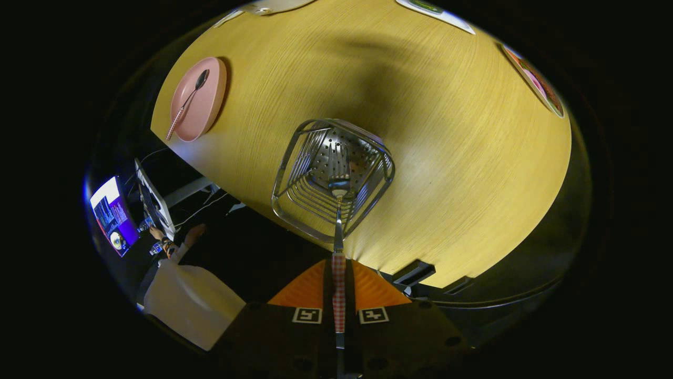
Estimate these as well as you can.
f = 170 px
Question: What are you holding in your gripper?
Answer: A utensil with a checkered handle

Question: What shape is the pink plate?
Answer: Oval or round

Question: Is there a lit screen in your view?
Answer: Yes, there is a lit screen on the left side.

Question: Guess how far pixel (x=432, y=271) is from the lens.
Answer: Roughly 10.1 inches from the viewpoint.

